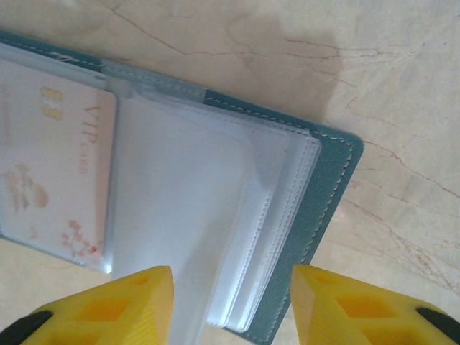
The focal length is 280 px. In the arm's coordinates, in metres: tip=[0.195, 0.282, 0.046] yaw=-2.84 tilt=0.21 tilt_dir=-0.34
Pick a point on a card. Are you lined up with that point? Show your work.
Card: pixel (58, 120)
Where the gripper would land: (241, 235)
Gap right in the picture ≈ -0.074 m
Gap up in the picture ≈ 0.047 m
Picture right, in the arm's axes = (cos(yaw), sin(yaw)) = (cos(-2.84), sin(-2.84)) = (-0.955, -0.297)
Picture up, in the arm's axes = (-sin(yaw), cos(yaw)) = (0.297, -0.955)
Move = gap right × picture right + gap up × picture up = -0.074 × (-0.955, -0.297) + 0.047 × (0.297, -0.955) = (0.085, -0.023) m
Target = tip + move = (0.195, 0.282) + (0.085, -0.023) = (0.280, 0.259) m
Length of the move = √(0.085² + (-0.023)²) = 0.088 m
Lined up (within 0.02 m)? 0.088 ≥ 0.02, so no
